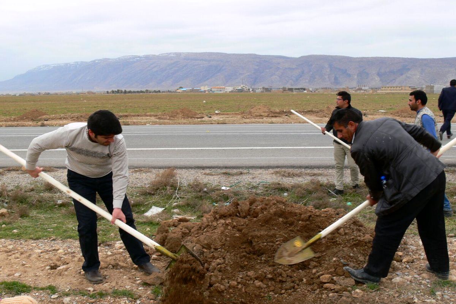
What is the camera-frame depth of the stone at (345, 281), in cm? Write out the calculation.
Edges: (333, 279), (355, 282)
Physical size across the view ≈ 20.8 cm
Size in pixels = √((355 − 333)² + (282 − 279)²) = 22 px
Focal length ≈ 420 px
Distance = focal length × physical size ÷ size in pixels = 420 × 20.8 ÷ 22 = 397.1 cm
